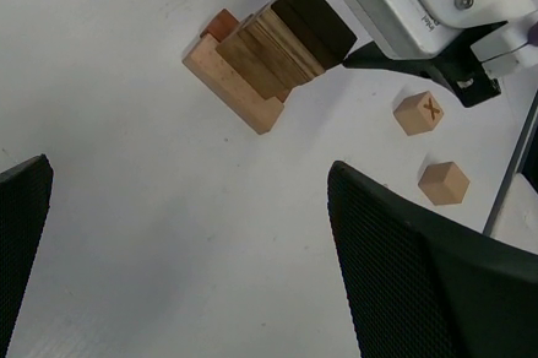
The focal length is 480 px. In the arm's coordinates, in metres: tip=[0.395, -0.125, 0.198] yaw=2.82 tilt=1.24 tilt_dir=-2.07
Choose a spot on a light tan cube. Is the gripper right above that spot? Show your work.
Light tan cube: at (443, 182)
Spot straight below the gripper: (66, 219)
Gap right in the image ≈ 0.344 m
Gap up in the image ≈ 0.051 m
Image right, in the arm's axes = (cos(yaw), sin(yaw)) = (cos(2.82), sin(2.82)) = (-0.949, 0.316)
Image up, in the arm's axes = (-sin(yaw), cos(yaw)) = (-0.316, -0.949)
Move = gap right × image right + gap up × image up = 0.344 × (-0.949, 0.316) + 0.051 × (-0.316, -0.949) = (-0.343, 0.060) m
Goal = tip + move = (0.395, -0.125) + (-0.343, 0.060) = (0.052, -0.065) m
Length of the move = √((-0.343)² + 0.060²) = 0.348 m
Lined up (within 0.02 m)? 0.348 ≥ 0.02, so no
